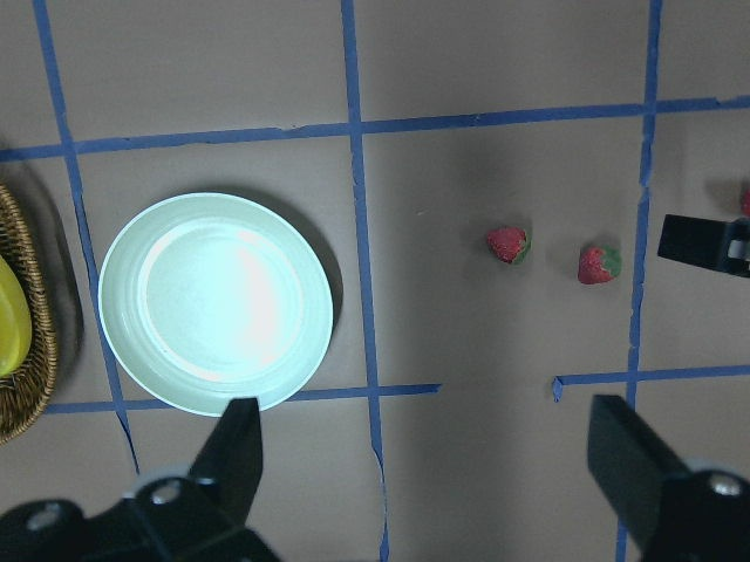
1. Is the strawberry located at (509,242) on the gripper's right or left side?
Right.
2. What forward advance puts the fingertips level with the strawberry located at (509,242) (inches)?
11.6 in.
